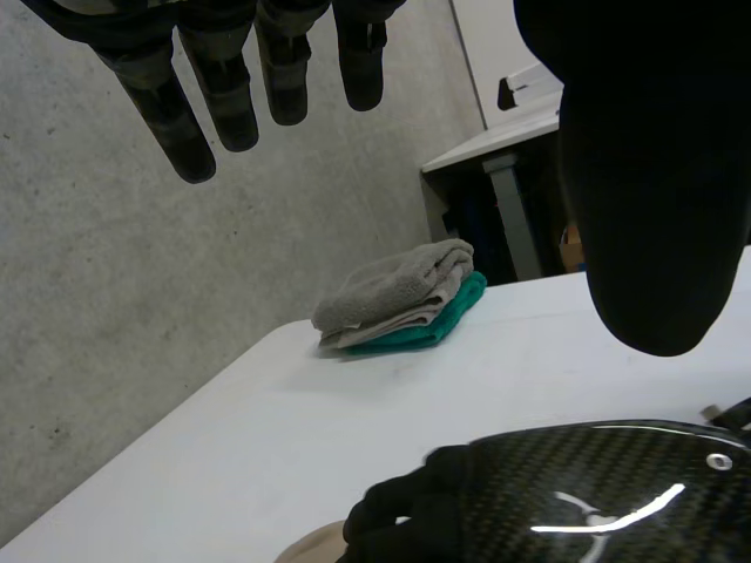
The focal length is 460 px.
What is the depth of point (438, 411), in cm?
46.6
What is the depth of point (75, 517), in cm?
52.4
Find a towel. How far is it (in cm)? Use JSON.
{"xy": [390, 286], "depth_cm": 59.0}
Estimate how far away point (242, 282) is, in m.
0.90
